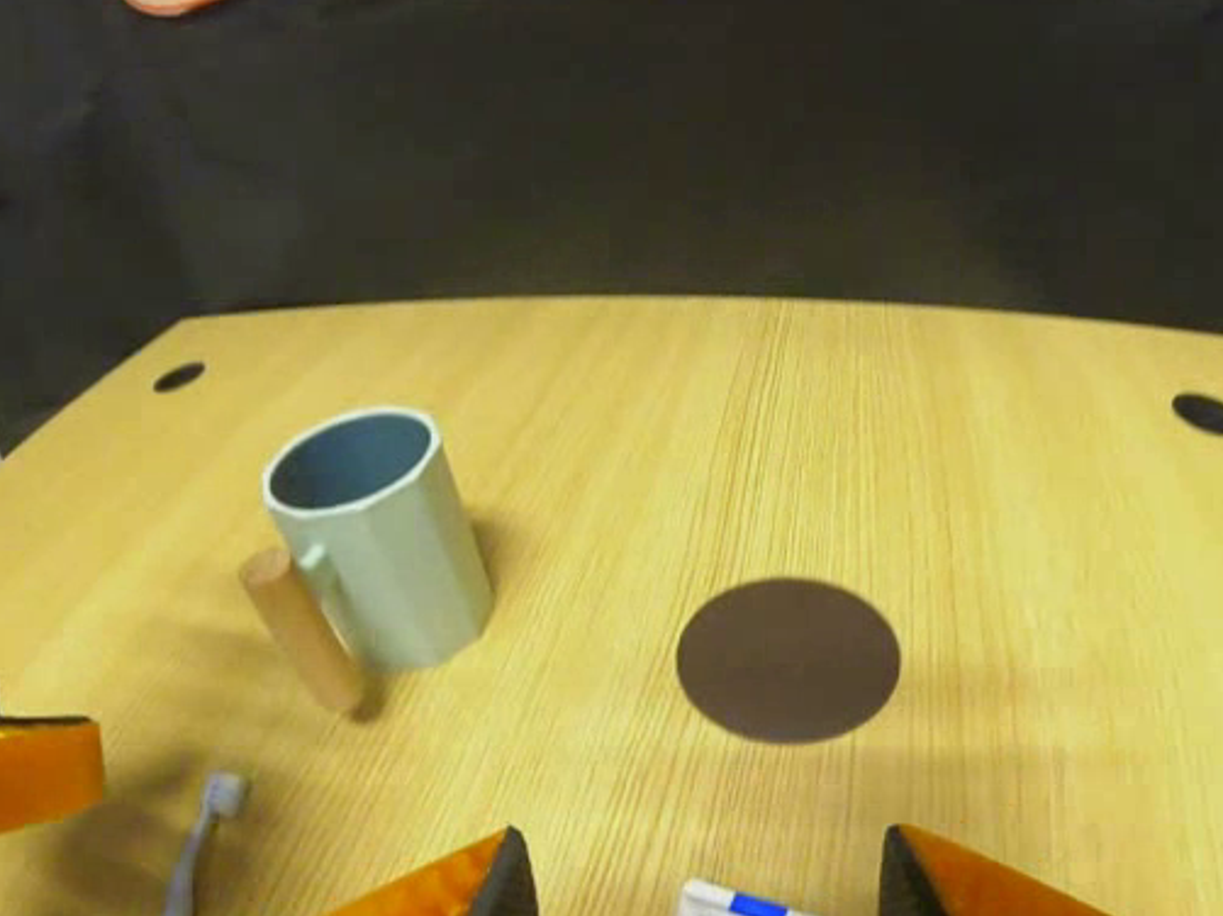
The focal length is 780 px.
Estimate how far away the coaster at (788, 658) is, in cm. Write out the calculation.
True size ≈ 9.3 cm
Edges: (676, 661), (900, 661)
Size in the image = 900 - 676 = 224 px
Distance from the camera = focal length * true size / size in the image = 780 * 9.3 / 224 = 32.4 cm
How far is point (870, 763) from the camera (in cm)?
27.1
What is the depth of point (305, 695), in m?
0.311
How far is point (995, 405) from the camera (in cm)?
46.7
